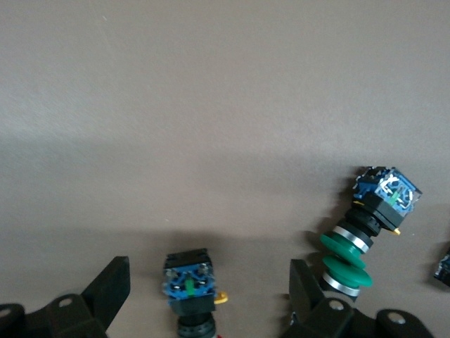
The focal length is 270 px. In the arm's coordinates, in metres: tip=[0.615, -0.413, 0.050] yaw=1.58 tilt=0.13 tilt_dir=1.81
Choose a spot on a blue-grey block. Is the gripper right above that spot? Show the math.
Blue-grey block: pixel (188, 285)
Going straight down, the gripper lands at: (206, 253)
Gap right in the picture ~ -0.013 m
Gap up in the picture ~ -0.018 m
Picture right, in the arm's axes = (cos(yaw), sin(yaw)) = (cos(1.58), sin(1.58)) = (-0.009, 1.000)
Picture up, in the arm's axes = (-sin(yaw), cos(yaw)) = (-1.000, -0.009)
Move = gap right * picture right + gap up * picture up = -0.013 * (-0.009, 1.000) + (-0.018) * (-1.000, -0.009) = (0.018, -0.013) m
Target = tip + move = (0.615, -0.413) + (0.018, -0.013) = (0.633, -0.426) m
Distance to move = sqrt(0.018**2 + (-0.013)**2) = 0.022 m
Lined up (within 0.02 m)? 0.022 >= 0.02, so no
